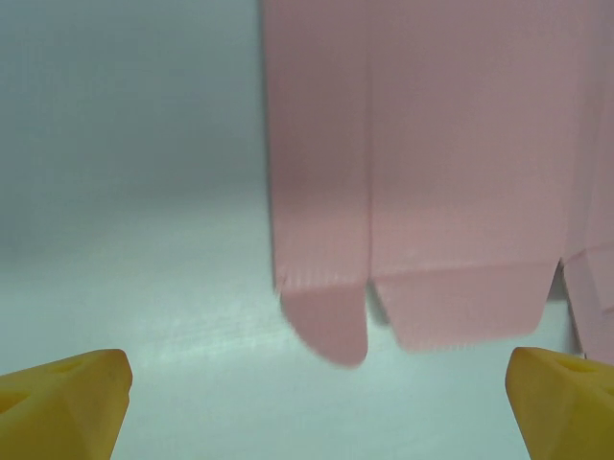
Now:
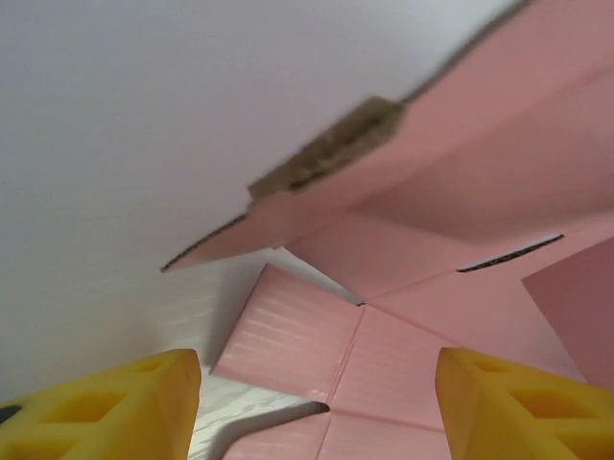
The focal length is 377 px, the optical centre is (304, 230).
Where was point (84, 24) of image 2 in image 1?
out of view
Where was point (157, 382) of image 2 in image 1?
on the gripper
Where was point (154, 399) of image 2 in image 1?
on the gripper
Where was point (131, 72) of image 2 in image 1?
out of view
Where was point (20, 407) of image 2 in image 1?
on the gripper
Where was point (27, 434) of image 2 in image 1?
on the gripper
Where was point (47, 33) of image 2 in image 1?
out of view
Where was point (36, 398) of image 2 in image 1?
on the gripper
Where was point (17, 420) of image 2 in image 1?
on the gripper
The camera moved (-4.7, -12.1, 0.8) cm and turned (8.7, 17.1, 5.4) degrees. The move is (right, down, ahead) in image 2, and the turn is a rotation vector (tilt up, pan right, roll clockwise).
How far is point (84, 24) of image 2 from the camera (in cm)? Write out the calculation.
Match in image 1: out of view, so can't triangulate
Estimated depth ~ 8.7 cm
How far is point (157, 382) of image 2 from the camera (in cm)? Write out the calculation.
Match in image 1: it moves with the camera, so can't triangulate
Estimated depth ~ 7.3 cm
